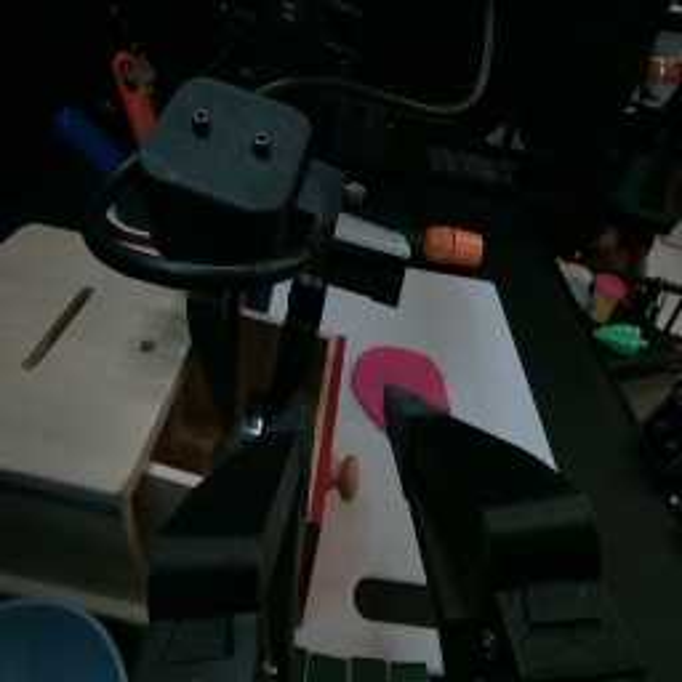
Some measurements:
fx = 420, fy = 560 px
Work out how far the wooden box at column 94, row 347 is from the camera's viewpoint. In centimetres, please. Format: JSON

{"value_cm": 21.7}

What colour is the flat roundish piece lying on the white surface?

It's pink.

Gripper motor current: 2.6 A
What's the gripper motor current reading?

The gripper motor current reads 2.6 A.

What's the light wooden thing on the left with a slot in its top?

It's a wooden box with a drawer pulled open.

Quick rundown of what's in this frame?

Black gripper fingers reach over a dark work area with a wooden box and its open drawer, a white board with a flat roundish piece on it, part of a bowl-like item at the lower left, and assorted clutter in the background.

